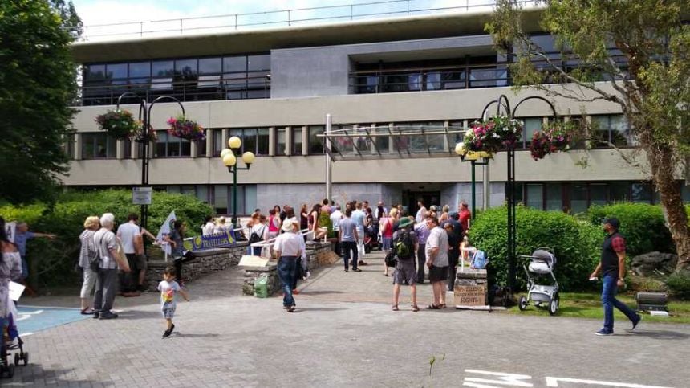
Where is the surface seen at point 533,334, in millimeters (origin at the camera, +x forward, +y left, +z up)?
(8945, -2988, -2220)

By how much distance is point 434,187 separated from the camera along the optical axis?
29.9 m

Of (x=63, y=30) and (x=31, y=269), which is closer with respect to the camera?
(x=31, y=269)

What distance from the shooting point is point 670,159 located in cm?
1391

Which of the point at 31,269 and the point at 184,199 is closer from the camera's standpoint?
the point at 31,269

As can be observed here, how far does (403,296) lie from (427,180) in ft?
54.4

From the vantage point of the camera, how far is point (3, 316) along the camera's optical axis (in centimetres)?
607

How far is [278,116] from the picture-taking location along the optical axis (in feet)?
100

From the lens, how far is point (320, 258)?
17250mm

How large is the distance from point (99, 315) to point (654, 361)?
883cm

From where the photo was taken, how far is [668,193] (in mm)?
14078

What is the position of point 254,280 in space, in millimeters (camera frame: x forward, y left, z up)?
(12695, 2025, -1944)

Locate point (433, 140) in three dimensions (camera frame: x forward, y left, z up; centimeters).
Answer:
(2211, -346, 207)

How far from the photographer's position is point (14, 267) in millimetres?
6281

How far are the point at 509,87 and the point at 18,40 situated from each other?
2063cm

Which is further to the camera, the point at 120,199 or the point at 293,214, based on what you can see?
the point at 120,199

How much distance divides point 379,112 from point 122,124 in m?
16.5

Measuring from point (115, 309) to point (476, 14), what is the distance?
76.9ft

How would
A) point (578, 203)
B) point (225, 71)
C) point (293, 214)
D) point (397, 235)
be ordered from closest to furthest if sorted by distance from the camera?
point (397, 235) → point (293, 214) → point (578, 203) → point (225, 71)

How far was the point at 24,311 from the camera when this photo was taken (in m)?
10.9

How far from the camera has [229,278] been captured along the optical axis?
15117 mm

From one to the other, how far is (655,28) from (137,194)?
12.7 m

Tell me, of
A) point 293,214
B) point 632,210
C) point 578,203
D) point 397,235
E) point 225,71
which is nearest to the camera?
point 397,235
